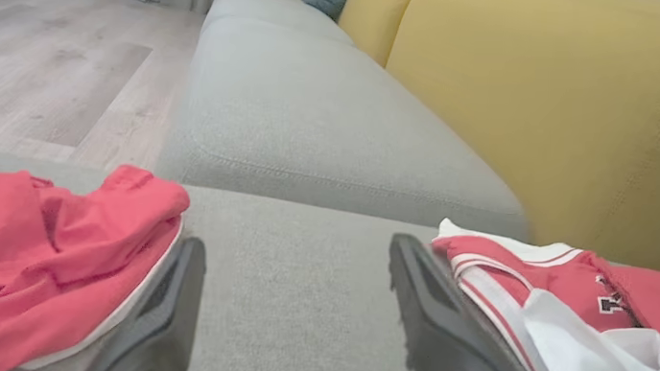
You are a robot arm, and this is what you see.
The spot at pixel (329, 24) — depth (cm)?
197.5 centimetres.
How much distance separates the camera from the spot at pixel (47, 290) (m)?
0.231 metres.
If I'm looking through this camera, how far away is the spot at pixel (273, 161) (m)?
0.613 metres.
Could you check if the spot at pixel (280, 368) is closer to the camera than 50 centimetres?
Yes.
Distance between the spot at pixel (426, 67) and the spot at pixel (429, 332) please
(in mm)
1329 millimetres.
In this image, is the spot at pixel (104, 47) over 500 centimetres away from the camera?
No.
